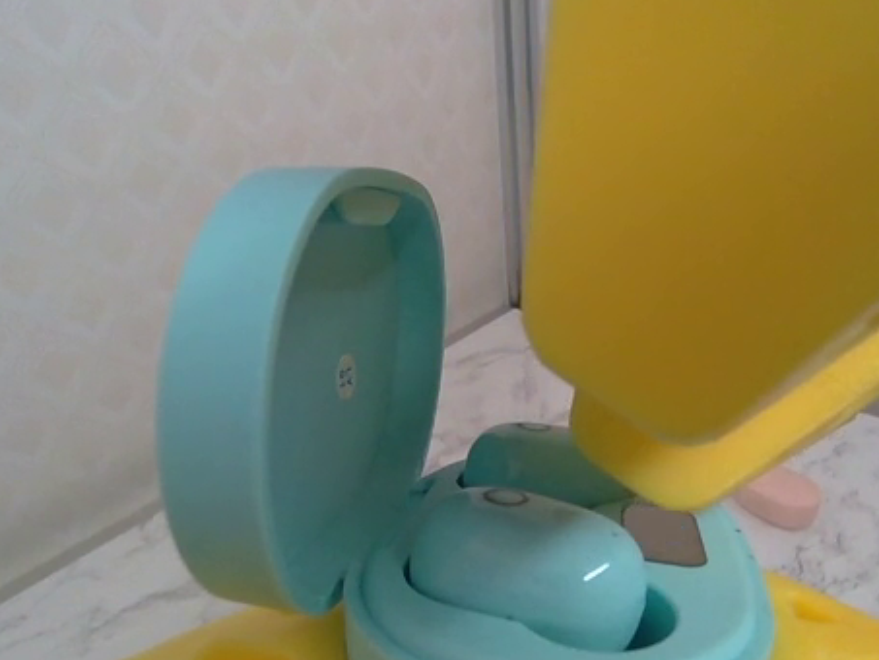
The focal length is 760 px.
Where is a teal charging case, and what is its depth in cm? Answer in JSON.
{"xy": [305, 342], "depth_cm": 7.3}
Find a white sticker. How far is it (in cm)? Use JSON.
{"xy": [348, 377], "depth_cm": 8.4}
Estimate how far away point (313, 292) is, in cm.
7.3
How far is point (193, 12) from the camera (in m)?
0.517
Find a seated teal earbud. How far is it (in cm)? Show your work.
Pixel: (507, 552)
Edge pixels: (421, 523), (645, 601)
Size in the image = sqrt((645 - 421)^2 + (601 - 523)^2) = 237 px
Real size ≈ 2.1 cm
Distance from the camera = focal length * real size / size in the image = 760 * 2.1 / 237 = 6.7 cm
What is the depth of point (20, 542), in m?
0.530
